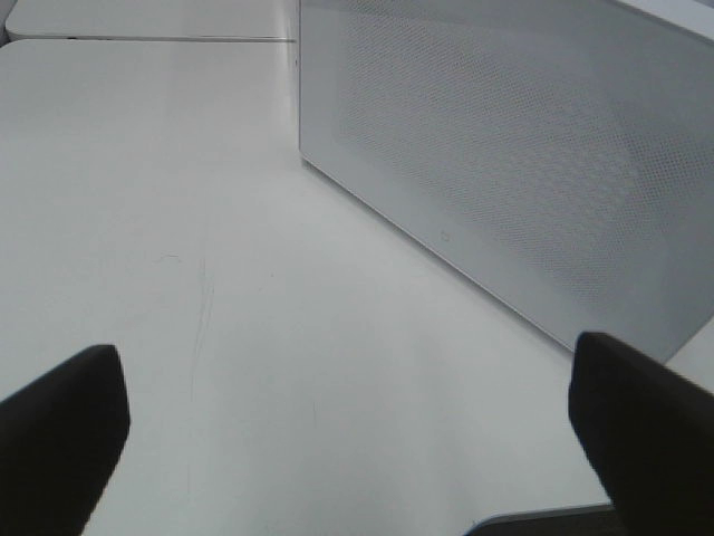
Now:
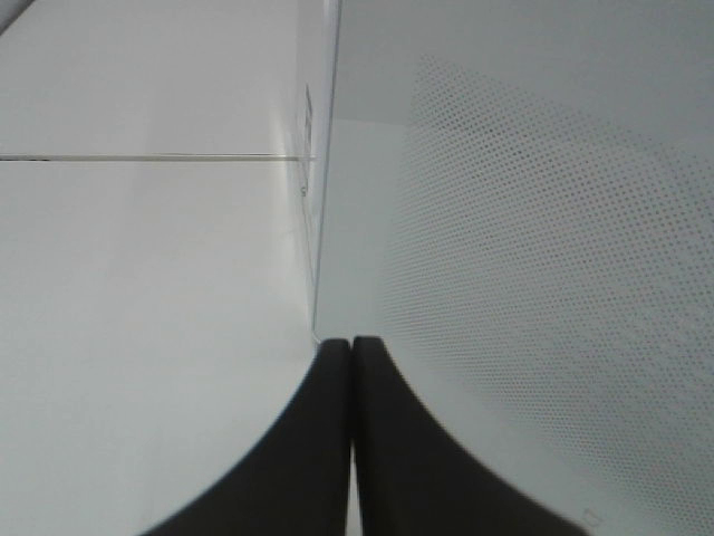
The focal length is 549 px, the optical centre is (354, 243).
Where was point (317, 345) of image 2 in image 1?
[302, 159]
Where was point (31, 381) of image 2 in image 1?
[125, 176]
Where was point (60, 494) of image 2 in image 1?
[151, 230]
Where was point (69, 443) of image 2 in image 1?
[153, 207]
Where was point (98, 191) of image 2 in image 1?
[150, 62]
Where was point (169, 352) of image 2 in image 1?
[208, 164]
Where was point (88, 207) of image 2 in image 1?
[144, 73]
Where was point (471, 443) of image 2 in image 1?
[389, 208]
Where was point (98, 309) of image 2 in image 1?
[160, 138]
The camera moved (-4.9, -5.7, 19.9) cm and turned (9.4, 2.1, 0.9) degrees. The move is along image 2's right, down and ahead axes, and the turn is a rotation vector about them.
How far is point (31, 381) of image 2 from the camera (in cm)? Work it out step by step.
In image 1: (125, 176)
Lens distortion: small
Without the rotation = (125, 176) rotated by (-9.4, -2.1, -0.9) degrees = (102, 270)
Disparity in y = 270 − 381 = -111 px
Pixels from centre = 270 − 243 = 27 px
Depth = (focal length × move down − pixels from centre × move ahead) / disparity = (549 × (-5.7) − 27 × 19.9) / (-111) = (-3129.3 − 537.3) / (-111) = -3666.6 / (-111) = 33.0 cm
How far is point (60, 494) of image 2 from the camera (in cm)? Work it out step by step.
In image 1: (151, 230)
Lens distortion: small
Without the rotation = (151, 230) rotated by (-9.4, -2.1, -0.9) degrees = (126, 325)
Disparity in y = 325 − 494 = -169 px
Pixels from centre = 325 − 243 = 82 px
Depth = (focal length × move down − pixels from centre × move ahead) / disparity = (549 × (-5.7) − 82 × 19.9) / (-169) = (-3129.3 − 1631.8) / (-169) = -4761.1 / (-169) = 28.2 cm
